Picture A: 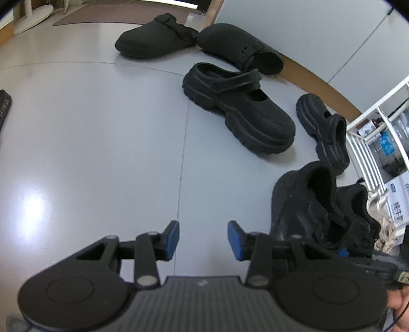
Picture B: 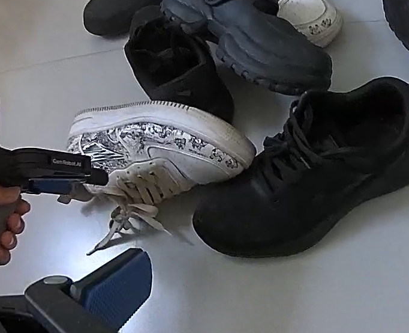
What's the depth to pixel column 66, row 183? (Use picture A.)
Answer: About 215 mm
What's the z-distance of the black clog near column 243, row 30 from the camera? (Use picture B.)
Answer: About 514 mm
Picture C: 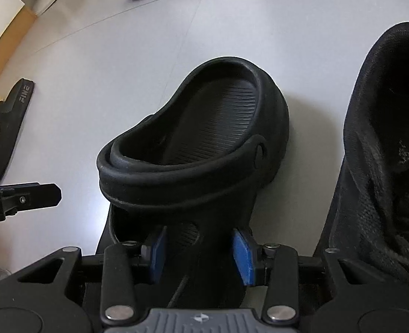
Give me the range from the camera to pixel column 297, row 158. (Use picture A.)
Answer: About 399 mm
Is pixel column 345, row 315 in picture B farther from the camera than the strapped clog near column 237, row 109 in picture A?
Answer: Yes
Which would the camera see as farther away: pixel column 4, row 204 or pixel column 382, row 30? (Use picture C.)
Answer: Pixel column 382, row 30
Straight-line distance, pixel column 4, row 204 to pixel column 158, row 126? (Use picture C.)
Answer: About 119 mm
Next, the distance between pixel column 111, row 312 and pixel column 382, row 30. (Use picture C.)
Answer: About 336 mm
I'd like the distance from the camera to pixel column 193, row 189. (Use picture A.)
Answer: About 278 mm
